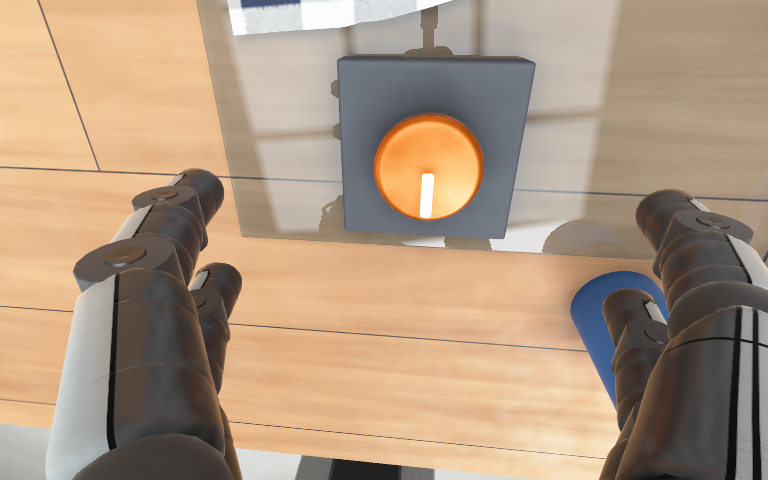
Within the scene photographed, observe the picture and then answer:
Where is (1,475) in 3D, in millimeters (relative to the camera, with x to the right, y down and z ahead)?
(-1998, 1230, 2035)

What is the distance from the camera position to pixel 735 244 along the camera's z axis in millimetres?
86

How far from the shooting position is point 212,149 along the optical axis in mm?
253

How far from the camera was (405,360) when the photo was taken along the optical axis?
1.070ft

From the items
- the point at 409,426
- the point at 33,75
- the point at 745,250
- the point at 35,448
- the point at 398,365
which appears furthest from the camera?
the point at 35,448

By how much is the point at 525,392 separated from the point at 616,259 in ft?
0.458

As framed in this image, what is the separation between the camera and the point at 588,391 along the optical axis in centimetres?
32.2

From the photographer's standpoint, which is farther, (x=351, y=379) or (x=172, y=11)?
(x=351, y=379)

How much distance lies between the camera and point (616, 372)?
0.369 ft

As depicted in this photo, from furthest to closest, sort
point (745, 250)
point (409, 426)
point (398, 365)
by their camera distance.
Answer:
point (409, 426)
point (398, 365)
point (745, 250)

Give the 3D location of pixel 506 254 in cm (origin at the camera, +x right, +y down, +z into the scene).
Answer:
(8.4, 1.0, 26.8)

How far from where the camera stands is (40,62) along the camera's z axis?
237 mm

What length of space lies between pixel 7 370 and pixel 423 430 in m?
0.415

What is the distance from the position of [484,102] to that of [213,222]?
0.200 meters

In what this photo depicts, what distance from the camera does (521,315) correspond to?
0.292 metres

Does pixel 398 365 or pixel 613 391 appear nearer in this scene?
pixel 613 391

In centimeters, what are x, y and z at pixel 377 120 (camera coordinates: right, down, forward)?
(-0.4, -6.5, 21.1)

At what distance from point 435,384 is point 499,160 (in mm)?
208

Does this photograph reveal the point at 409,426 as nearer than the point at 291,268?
No

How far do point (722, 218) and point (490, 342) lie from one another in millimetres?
226

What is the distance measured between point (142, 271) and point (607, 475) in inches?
4.07

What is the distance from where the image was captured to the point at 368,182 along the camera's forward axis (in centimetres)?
22.9

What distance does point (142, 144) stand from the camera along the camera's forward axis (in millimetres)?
256
